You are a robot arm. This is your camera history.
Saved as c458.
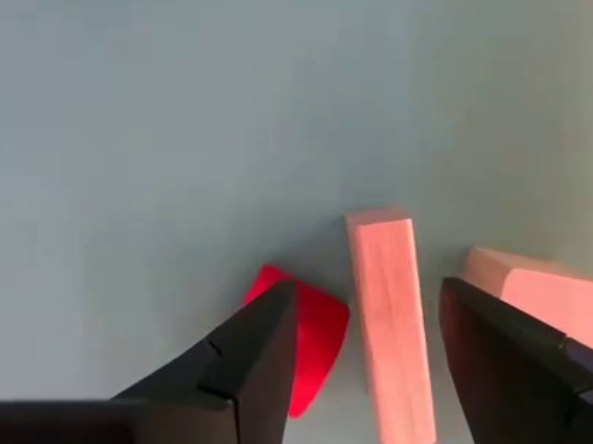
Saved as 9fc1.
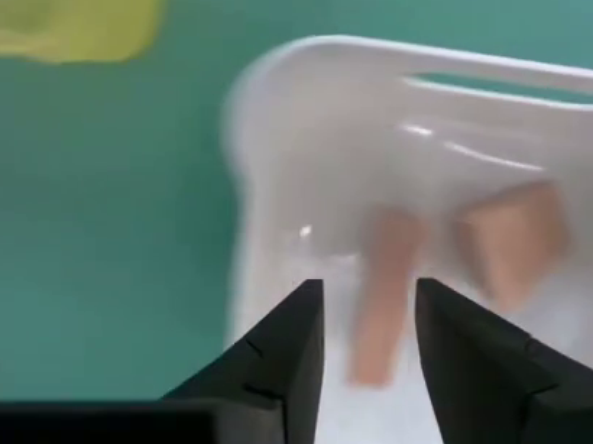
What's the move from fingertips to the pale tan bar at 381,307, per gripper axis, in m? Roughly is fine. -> right: 0.01, down: 0.03, forward: 0.05
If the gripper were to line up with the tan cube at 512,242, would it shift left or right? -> right
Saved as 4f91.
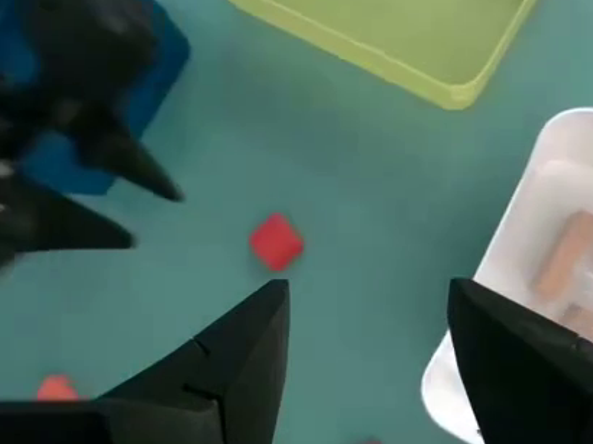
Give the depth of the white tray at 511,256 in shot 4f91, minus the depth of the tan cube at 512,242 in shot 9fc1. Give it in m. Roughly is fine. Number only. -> 0.18
